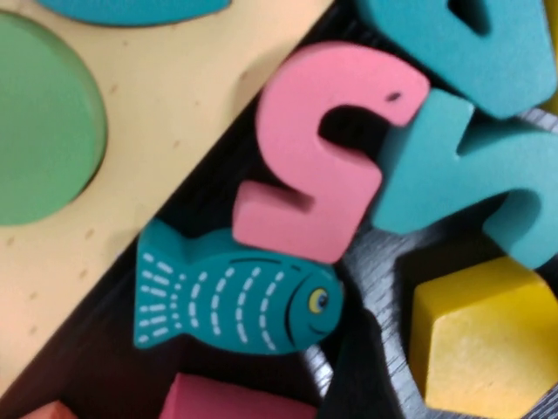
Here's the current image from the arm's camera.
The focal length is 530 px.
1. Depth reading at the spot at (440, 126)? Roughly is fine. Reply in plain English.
Roughly 8 cm from the viewpoint.
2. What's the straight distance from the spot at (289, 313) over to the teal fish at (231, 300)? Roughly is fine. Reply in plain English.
I get 1 cm.
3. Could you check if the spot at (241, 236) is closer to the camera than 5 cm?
no
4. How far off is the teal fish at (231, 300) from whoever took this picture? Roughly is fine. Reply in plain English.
About 10 cm from the camera.
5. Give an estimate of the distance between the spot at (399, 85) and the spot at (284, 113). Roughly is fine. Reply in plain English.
About 2 cm, straight-line.
